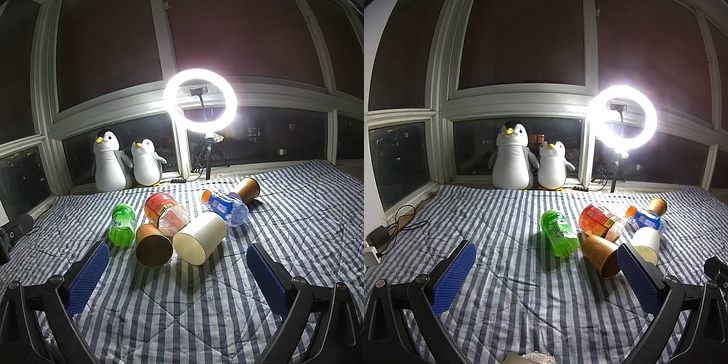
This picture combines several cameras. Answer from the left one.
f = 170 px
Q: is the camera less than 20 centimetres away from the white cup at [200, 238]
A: no
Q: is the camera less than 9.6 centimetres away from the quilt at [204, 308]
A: no
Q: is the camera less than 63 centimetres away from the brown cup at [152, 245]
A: yes
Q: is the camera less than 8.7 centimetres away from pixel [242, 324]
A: no
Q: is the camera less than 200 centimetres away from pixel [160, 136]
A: yes
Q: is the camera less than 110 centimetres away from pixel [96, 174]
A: yes
